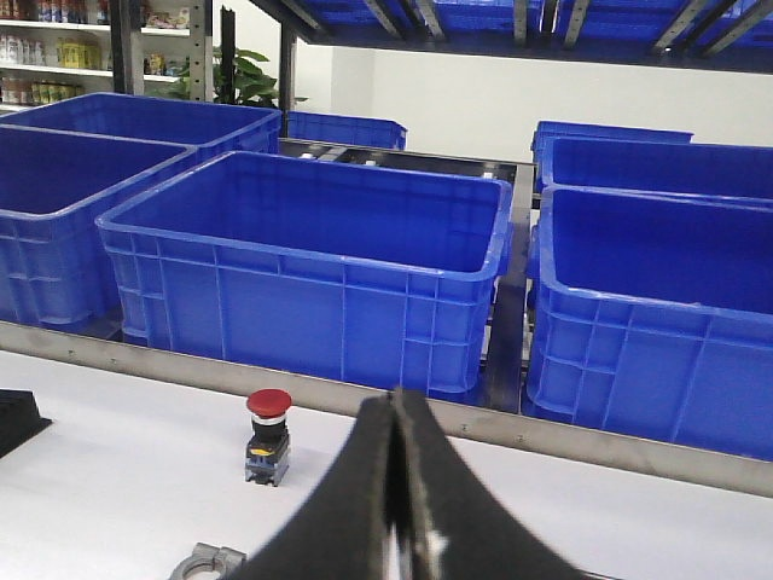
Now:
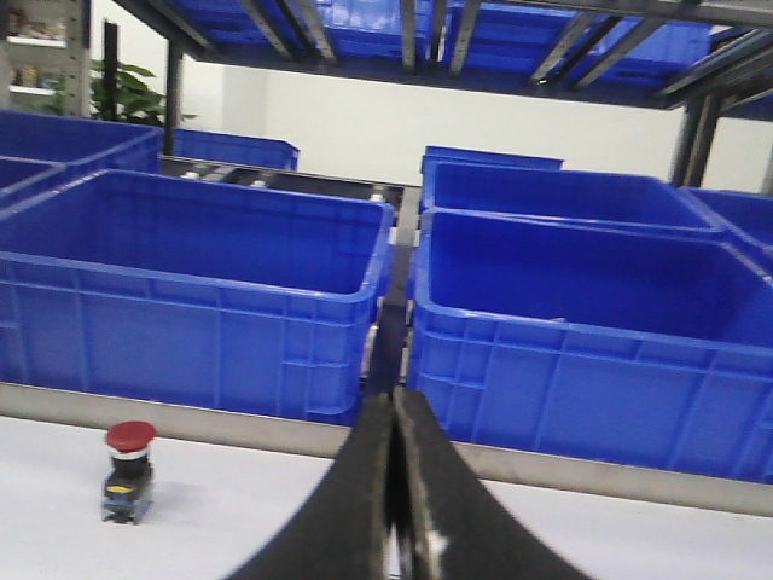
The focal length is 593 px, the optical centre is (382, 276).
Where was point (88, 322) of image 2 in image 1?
[227, 295]
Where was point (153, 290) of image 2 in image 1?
[283, 266]
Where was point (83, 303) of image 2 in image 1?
[221, 278]
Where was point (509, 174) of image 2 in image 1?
[635, 148]
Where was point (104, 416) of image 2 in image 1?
[242, 383]
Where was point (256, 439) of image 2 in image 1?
hidden
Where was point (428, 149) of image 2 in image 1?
[541, 124]
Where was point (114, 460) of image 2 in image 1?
[254, 425]
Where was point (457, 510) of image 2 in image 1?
on the gripper
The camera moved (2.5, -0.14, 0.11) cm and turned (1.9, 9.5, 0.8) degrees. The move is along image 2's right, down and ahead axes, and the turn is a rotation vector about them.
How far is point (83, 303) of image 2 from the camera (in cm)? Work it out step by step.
Match in image 1: (221, 278)
Lens distortion: small
With the camera's turn undone = (221, 278) rotated by (-1.9, -9.5, -0.8) degrees = (109, 302)
Parallax in x = 109 - 83 = 26 px
Pixels from centre = 109 - 382 = -273 px
Depth = (focal length * move right - pixels from centre * move ahead) / parallax = (593 * 2.5 - (-273) * 0.11) / 26 = (1482.5 - (-30.03)) / 26 = 1512.53 / 26 = 58.2 cm
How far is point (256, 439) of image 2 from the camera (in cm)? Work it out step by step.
Match in image 1: hidden, so can't triangulate
Depth by eye ≈ 61.8 cm
